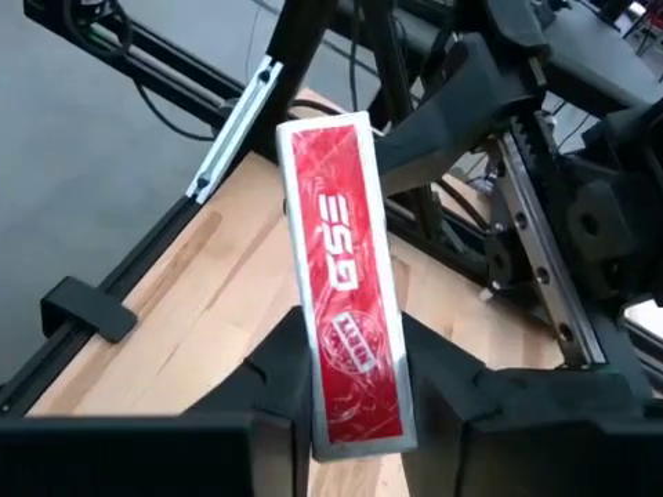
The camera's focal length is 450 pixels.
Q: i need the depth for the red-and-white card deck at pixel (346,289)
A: 8.7 cm
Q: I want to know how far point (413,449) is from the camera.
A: 8.2 cm
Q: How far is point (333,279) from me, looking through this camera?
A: 8.7 cm
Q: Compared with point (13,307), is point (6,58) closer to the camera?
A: no
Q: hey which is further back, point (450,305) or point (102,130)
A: point (102,130)
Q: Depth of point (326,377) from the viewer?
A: 8.4 cm
